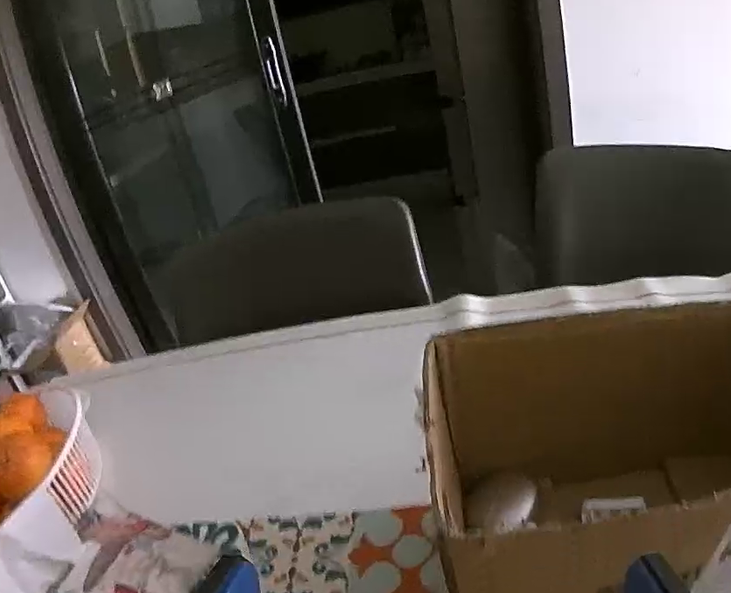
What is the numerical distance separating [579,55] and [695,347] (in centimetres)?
115.9

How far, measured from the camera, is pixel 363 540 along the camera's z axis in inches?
14.88

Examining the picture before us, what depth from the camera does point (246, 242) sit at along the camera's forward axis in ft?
2.402

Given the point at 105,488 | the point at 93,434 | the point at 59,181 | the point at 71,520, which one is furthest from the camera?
the point at 59,181

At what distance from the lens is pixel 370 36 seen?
290.7 cm

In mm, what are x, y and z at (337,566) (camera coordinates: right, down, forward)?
(-25, 197, 363)

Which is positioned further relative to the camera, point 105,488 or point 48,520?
point 105,488

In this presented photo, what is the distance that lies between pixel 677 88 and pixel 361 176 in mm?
2276

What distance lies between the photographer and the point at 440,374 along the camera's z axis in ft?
1.075

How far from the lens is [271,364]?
0.625 m

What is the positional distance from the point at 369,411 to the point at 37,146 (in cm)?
153.6

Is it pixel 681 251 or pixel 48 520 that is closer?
pixel 48 520

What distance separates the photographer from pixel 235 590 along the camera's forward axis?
0.096 m

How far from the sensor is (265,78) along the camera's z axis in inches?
55.42

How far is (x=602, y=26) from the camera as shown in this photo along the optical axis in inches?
45.58

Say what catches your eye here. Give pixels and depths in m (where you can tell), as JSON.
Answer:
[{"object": "grey oval mouse", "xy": [502, 503], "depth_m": 0.333}, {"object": "white charger", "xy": [615, 507]}]

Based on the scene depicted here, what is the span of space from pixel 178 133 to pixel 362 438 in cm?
135.5

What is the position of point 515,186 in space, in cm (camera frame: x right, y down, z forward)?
(44.9, -35.4, 161.0)
